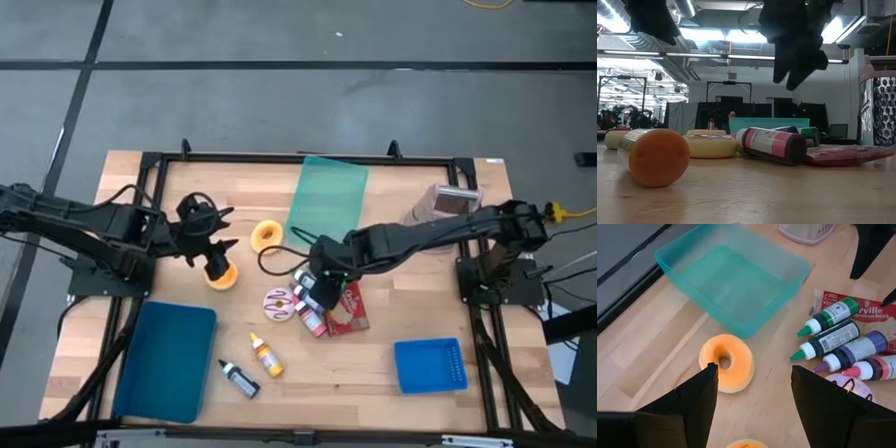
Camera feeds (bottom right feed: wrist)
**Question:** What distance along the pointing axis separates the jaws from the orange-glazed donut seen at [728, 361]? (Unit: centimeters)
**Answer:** Roughly 20.4 cm ahead of the tips.

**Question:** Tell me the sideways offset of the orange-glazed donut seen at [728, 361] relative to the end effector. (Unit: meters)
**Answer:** 0.023 m to the left to line up with the orange-glazed donut seen at [728, 361].

